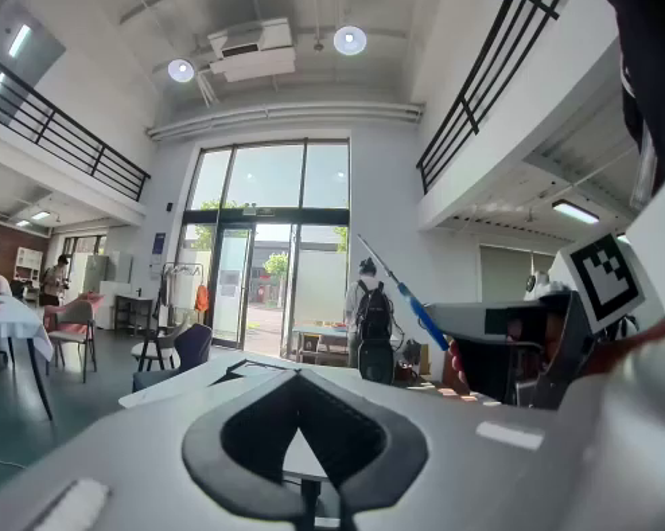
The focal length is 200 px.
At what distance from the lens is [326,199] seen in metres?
3.861

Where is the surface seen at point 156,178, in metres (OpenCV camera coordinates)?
(-3.940, -2.101, 3.431)

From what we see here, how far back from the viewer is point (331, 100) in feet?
12.194

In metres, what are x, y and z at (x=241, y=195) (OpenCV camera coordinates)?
(-1.841, -1.479, 3.821)

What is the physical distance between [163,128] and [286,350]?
5.622 metres

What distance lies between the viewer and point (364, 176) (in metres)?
3.720

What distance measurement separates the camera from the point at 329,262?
3.663m

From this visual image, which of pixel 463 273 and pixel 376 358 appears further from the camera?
pixel 463 273

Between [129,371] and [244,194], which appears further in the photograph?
[244,194]

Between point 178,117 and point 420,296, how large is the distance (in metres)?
6.705

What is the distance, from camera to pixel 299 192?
3.868 meters

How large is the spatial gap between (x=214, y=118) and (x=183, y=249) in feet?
9.780

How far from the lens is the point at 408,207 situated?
364.0 centimetres

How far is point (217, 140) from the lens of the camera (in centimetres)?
377.7

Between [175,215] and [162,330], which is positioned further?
[175,215]

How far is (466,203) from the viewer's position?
2.522m

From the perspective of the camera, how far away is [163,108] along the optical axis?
3259 millimetres

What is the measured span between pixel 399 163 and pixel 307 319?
3470 mm

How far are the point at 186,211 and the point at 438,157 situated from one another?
5002mm

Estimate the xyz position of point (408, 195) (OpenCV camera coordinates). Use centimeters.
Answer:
(143.6, -129.9, 368.2)

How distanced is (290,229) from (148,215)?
125.30 inches
